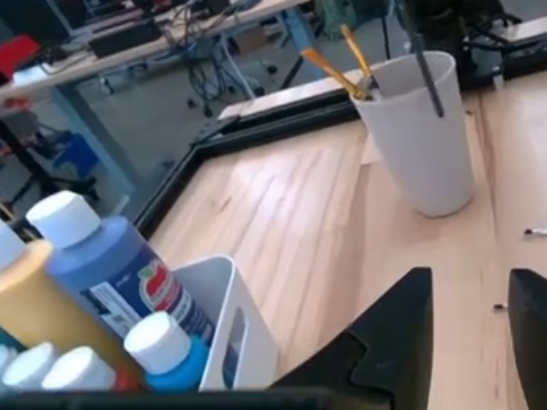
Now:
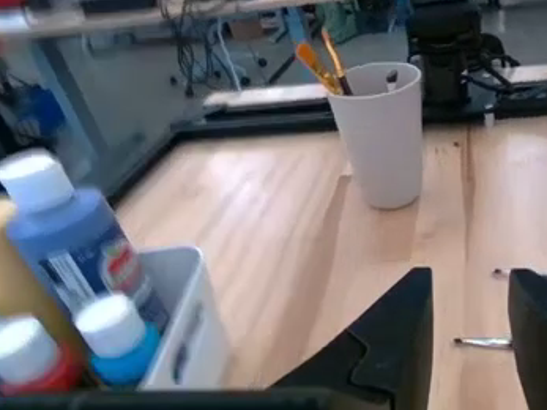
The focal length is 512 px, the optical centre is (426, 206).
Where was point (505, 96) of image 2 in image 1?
[511, 56]
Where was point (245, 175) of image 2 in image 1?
[268, 180]
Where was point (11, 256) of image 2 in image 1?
[56, 292]
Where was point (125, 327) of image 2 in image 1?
[171, 343]
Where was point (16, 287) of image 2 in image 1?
[66, 320]
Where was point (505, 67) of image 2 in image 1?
[507, 26]
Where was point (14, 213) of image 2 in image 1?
[51, 251]
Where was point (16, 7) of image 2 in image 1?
[33, 59]
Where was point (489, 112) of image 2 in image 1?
[497, 74]
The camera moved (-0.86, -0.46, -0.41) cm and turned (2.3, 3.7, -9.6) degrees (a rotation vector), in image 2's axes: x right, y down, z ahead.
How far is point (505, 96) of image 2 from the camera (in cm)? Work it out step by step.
Match in image 1: (511, 56)
Lens distortion: small
Corrected for the turn = (511, 56) rotated by (-2.3, -3.7, 9.6) degrees = (498, 92)
Disparity in x = 498 − 505 = -7 px, too small to triangulate
Depth ≈ 63.8 cm
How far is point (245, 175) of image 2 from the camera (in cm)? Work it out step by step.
Match in image 1: (268, 180)
Lens distortion: small
Corrected for the turn = (268, 180) rotated by (-2.3, -3.7, 9.6) degrees = (237, 171)
Disparity in x = 237 − 245 = -8 px, too small to triangulate
Depth ≈ 58.6 cm
